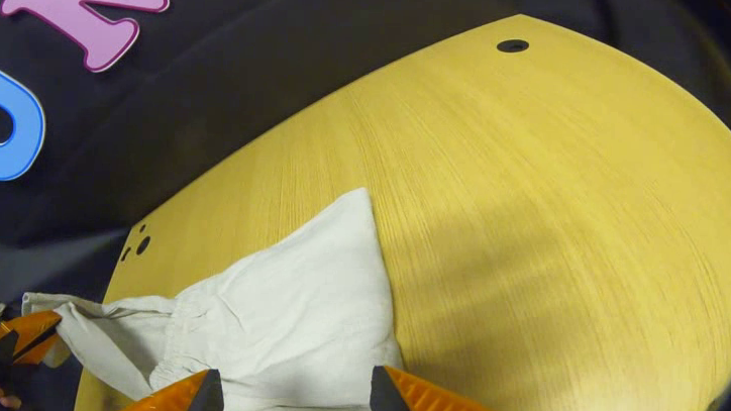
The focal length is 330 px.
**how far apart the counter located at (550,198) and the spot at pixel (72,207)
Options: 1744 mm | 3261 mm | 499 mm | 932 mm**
932 mm

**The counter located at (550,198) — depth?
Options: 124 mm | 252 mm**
252 mm

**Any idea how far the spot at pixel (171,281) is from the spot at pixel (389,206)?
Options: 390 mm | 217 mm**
390 mm

